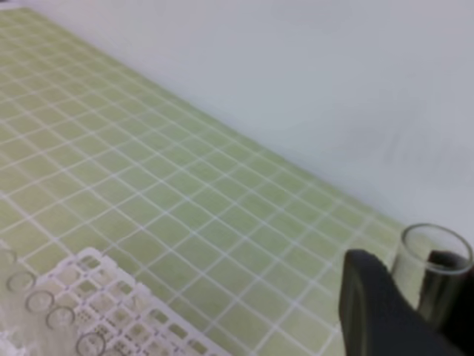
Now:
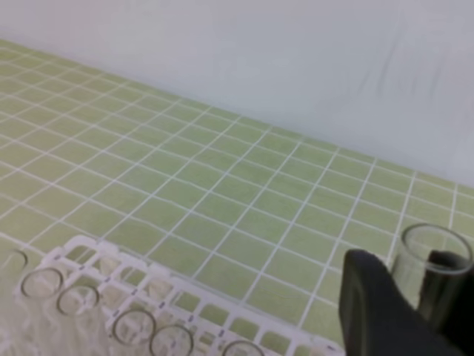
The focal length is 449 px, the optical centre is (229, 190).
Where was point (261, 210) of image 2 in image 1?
[255, 242]
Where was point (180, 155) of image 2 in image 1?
[199, 178]
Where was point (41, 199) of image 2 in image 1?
[75, 200]
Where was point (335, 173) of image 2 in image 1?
[332, 220]
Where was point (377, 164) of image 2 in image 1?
[375, 217]
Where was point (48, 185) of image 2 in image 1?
[83, 188]
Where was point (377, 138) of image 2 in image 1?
[379, 194]
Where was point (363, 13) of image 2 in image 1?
[381, 84]
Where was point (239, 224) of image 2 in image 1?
[232, 252]
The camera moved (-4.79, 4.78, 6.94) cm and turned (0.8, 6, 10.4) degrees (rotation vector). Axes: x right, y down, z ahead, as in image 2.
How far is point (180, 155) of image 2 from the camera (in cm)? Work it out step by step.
Same point in image 1: (199, 178)
Lens distortion: small
With the camera's turn undone = (199, 178) rotated by (-0.8, -6, -10.4) degrees = (150, 194)
Disparity in y = 194 - 155 = 39 px
Pixels from centre = 194 - 190 = 4 px
Depth = (focal length · move down - pixels from centre · move ahead) / disparity = (449 · 4.78 - 4 · 6.94) / 39 = (2146.22 - 27.76) / 39 = 2118.46 / 39 = 54.3 cm
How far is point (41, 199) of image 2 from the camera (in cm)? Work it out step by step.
Same point in image 1: (75, 200)
Lens distortion: small
With the camera's turn undone = (75, 200) rotated by (-0.8, -6, -10.4) degrees = (26, 240)
Disparity in y = 240 - 199 = 41 px
Pixels from centre = 240 - 190 = 50 px
Depth = (focal length · move down - pixels from centre · move ahead) / disparity = (449 · 4.78 - 50 · 6.94) / 41 = (2146.22 - 347) / 41 = 1799.22 / 41 = 43.9 cm
